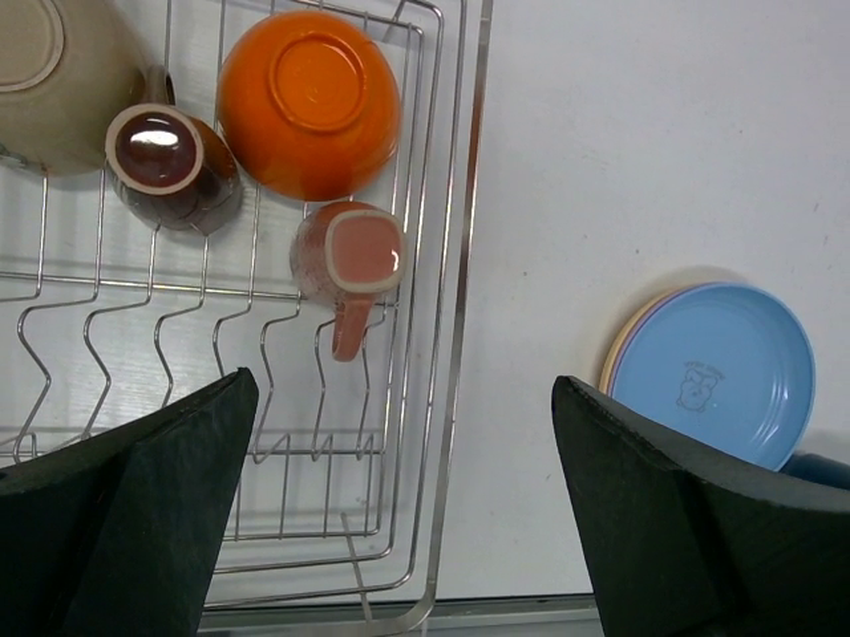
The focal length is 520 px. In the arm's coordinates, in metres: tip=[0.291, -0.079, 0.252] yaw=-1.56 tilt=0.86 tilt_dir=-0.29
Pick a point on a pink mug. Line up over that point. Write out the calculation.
Pink mug: at (347, 258)
Spot straight below the gripper: (308, 322)
Error right in the picture ≈ 0.006 m
Error up in the picture ≈ 0.041 m
Picture right, in the arm's axes = (cos(yaw), sin(yaw)) = (cos(-1.56), sin(-1.56)) = (0.011, -1.000)
Picture up, in the arm's axes = (-sin(yaw), cos(yaw)) = (1.000, 0.011)
Move = error right * picture right + error up * picture up = 0.006 * (0.011, -1.000) + 0.041 * (1.000, 0.011) = (0.041, -0.006) m
Target = tip + move = (0.291, -0.079) + (0.041, -0.006) = (0.332, -0.085) m
Distance to move = sqrt(0.041^2 + (-0.006)^2) = 0.041 m
Lined up already (within 0.02 m)? 0.041 >= 0.02, so no
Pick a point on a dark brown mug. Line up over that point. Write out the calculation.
Dark brown mug: at (173, 171)
Spot straight below the gripper: (308, 322)
Error right in the picture ≈ -0.074 m
Error up in the picture ≈ 0.079 m
Picture right, in the arm's axes = (cos(yaw), sin(yaw)) = (cos(-1.56), sin(-1.56)) = (0.011, -1.000)
Picture up, in the arm's axes = (-sin(yaw), cos(yaw)) = (1.000, 0.011)
Move = error right * picture right + error up * picture up = -0.074 * (0.011, -1.000) + 0.079 * (1.000, 0.011) = (0.078, 0.075) m
Target = tip + move = (0.291, -0.079) + (0.078, 0.075) = (0.369, -0.004) m
Distance to move = sqrt(0.078^2 + 0.075^2) = 0.108 m
Lined up already (within 0.02 m)? 0.108 >= 0.02, so no
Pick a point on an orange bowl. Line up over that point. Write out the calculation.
Orange bowl: at (308, 92)
Spot straight below the gripper: (308, 322)
Error right in the picture ≈ -0.009 m
Error up in the picture ≈ 0.133 m
Picture right, in the arm's axes = (cos(yaw), sin(yaw)) = (cos(-1.56), sin(-1.56)) = (0.011, -1.000)
Picture up, in the arm's axes = (-sin(yaw), cos(yaw)) = (1.000, 0.011)
Move = error right * picture right + error up * picture up = -0.009 * (0.011, -1.000) + 0.133 * (1.000, 0.011) = (0.133, 0.010) m
Target = tip + move = (0.291, -0.079) + (0.133, 0.010) = (0.424, -0.069) m
Distance to move = sqrt(0.133^2 + 0.010^2) = 0.133 m
Lined up already (within 0.02 m)? 0.133 >= 0.02, so no
